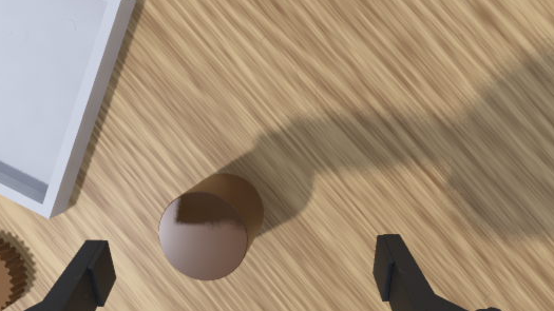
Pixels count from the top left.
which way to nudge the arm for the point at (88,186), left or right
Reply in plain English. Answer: In the photo, the point at (88,186) is found to the left of the gripper.
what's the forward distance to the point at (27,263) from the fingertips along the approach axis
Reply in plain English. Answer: Counting only the direction the gripper points, the point at (27,263) is ahead of the jaw tips by 2.9 inches.
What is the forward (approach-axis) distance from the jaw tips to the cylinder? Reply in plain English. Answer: The approach depth from the fingertips to the cylinder is about 1.1 inches.
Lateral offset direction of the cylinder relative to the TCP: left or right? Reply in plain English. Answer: Aligning the TCP with the cylinder requires a shift to the left.
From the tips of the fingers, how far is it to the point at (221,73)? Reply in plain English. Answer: The point at (221,73) is located 4.0 inches from the end effector's fingertips.
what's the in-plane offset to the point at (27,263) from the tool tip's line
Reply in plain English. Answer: Along its own axes, the gripper should go toward the point at (27,263) by 5.4 inches left and 2.7 inches down.
